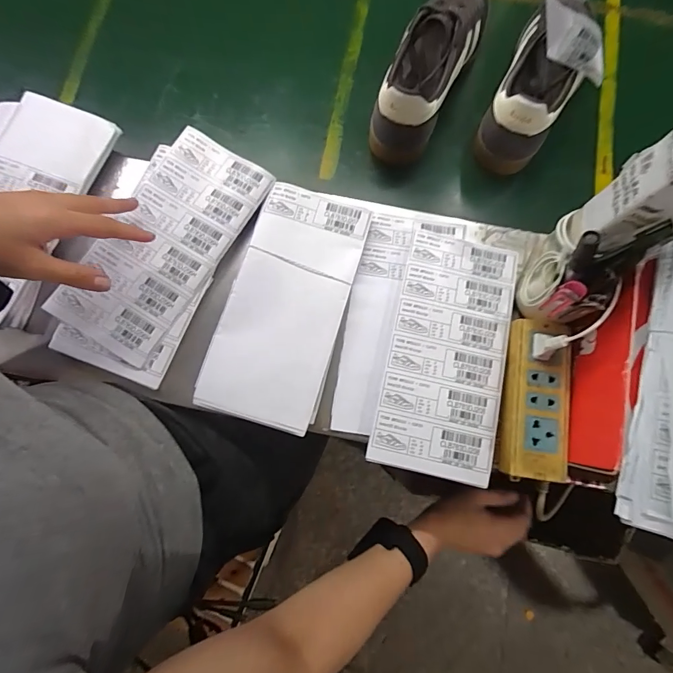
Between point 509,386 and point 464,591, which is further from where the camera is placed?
point 464,591

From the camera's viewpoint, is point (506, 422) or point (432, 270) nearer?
point (506, 422)

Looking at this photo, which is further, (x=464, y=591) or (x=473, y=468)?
(x=464, y=591)

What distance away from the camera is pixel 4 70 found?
0.511 metres

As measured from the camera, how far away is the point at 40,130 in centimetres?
44.4

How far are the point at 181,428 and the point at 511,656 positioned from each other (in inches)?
41.63

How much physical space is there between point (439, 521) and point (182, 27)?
76.5cm

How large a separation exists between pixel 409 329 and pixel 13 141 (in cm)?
49.0

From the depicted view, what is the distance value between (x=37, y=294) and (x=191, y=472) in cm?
24.8

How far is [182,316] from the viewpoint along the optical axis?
40.6 cm

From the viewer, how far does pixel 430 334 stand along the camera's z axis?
400mm

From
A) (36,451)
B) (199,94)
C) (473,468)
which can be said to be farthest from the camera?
(199,94)

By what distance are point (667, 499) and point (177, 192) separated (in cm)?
51.5

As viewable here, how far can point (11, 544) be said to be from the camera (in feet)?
0.523

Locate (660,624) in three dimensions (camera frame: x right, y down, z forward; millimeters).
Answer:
(775, 688, 919)

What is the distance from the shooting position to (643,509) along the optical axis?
0.906 ft

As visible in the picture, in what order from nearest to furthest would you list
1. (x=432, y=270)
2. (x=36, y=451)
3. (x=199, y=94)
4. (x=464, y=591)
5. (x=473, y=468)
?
1. (x=36, y=451)
2. (x=473, y=468)
3. (x=432, y=270)
4. (x=199, y=94)
5. (x=464, y=591)

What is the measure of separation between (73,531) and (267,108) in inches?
19.64

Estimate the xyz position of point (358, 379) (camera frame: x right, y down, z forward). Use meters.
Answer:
(0.023, 0.044, 0.400)

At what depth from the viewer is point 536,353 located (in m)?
0.376

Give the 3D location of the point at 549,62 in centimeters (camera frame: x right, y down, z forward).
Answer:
(23.5, -30.2, 42.2)

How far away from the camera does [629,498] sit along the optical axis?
283mm

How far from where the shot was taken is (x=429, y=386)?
0.389 meters
